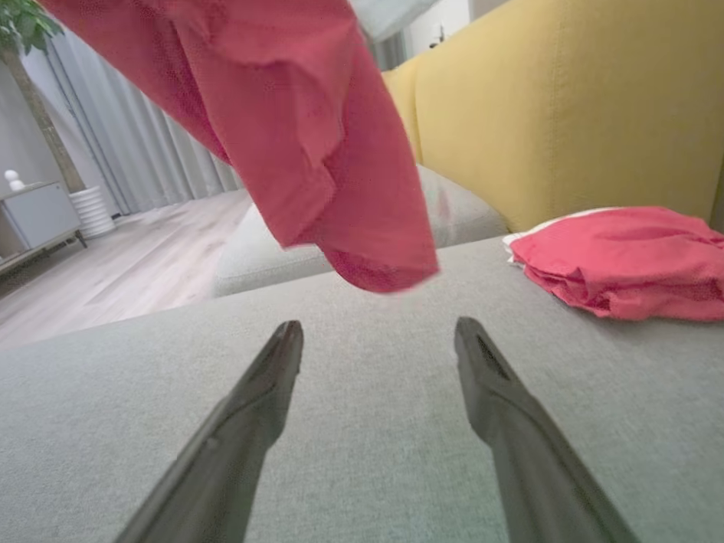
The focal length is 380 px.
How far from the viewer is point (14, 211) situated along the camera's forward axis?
225.1 cm

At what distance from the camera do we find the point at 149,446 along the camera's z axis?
0.244 m

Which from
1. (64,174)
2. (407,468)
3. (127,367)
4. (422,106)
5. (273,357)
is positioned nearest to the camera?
(273,357)

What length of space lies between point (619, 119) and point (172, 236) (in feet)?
8.366

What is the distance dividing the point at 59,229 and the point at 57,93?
1.580 metres

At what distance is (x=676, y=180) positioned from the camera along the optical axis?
1.875ft

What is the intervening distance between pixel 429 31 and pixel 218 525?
2714mm

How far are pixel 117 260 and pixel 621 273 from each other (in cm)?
259.3

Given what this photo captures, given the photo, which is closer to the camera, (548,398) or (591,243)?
(548,398)

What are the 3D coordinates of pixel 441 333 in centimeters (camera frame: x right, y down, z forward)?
(6.2, 4.9, 29.1)

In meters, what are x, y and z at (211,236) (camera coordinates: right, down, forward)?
(-0.899, -0.208, 2.307)

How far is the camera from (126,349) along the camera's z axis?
0.380m

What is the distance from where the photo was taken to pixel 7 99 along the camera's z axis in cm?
277.2

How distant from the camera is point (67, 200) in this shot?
266.6 cm

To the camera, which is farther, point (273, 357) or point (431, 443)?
point (431, 443)

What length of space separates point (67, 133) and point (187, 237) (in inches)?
76.61

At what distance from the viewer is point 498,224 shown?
0.695 meters

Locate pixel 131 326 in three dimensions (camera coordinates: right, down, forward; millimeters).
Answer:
(-268, 64, 438)

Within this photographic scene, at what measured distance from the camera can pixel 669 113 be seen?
1.741 ft

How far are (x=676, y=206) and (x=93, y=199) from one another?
3.557 m

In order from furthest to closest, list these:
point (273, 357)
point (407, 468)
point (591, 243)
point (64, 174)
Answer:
point (64, 174)
point (591, 243)
point (407, 468)
point (273, 357)

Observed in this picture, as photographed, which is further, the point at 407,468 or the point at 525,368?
the point at 525,368

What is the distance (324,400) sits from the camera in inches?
9.82
